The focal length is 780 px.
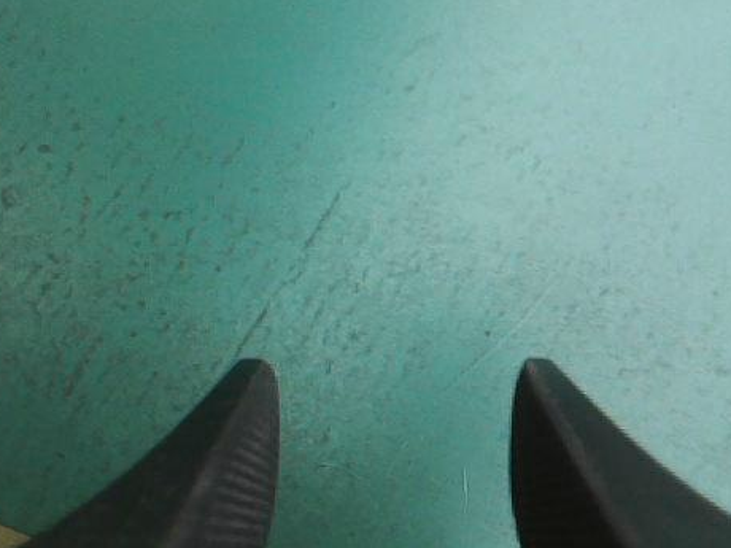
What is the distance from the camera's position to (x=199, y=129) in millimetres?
321

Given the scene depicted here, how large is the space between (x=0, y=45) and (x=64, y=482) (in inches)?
7.15

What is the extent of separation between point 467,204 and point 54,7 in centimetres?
19.4

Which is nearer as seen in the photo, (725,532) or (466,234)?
(725,532)

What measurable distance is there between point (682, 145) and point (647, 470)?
0.797ft

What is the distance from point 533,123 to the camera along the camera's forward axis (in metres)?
0.308

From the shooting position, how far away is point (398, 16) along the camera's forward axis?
0.316 metres

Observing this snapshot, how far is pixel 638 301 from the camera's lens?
11.79 inches

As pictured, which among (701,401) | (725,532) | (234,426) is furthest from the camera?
(701,401)

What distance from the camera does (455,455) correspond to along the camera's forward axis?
0.303 metres

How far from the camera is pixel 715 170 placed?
0.299 meters

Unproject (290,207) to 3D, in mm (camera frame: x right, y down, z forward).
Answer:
(-30, -27, 315)

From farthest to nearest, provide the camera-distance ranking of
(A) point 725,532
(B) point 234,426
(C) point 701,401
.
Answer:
(C) point 701,401
(B) point 234,426
(A) point 725,532

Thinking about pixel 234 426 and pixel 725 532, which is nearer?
pixel 725 532

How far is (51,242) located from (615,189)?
22.7cm

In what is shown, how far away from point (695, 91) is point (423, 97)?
0.106 metres

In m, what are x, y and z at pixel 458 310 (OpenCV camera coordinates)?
(0.036, 0.014, 0.306)

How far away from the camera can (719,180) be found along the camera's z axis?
0.981 ft

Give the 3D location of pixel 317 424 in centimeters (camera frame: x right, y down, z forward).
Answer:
(-1.9, 5.8, 30.9)

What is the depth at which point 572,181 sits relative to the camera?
0.305 m

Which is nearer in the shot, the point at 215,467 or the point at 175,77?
the point at 215,467

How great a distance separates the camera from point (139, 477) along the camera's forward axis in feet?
0.287

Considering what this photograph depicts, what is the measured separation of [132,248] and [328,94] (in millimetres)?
101
